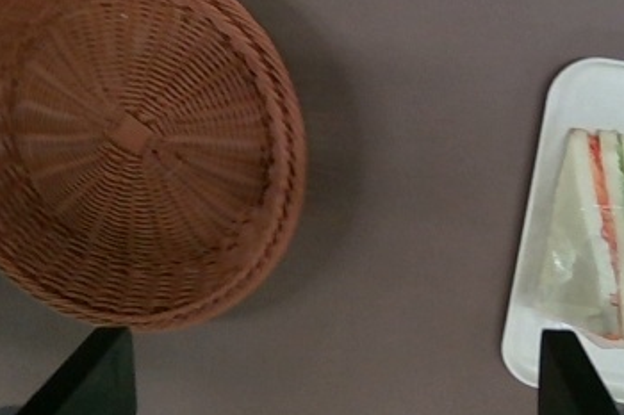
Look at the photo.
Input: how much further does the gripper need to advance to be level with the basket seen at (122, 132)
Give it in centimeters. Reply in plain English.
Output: Approximately 37.9 cm.
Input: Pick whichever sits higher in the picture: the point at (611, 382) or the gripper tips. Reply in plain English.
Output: In the picture, the gripper tips appear higher than the point at (611, 382).
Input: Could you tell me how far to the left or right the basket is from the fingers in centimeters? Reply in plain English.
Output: 19.8 cm left, more or less.
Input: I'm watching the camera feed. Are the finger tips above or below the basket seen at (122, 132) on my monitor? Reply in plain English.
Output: In the picture, the finger tips are below the basket seen at (122, 132).
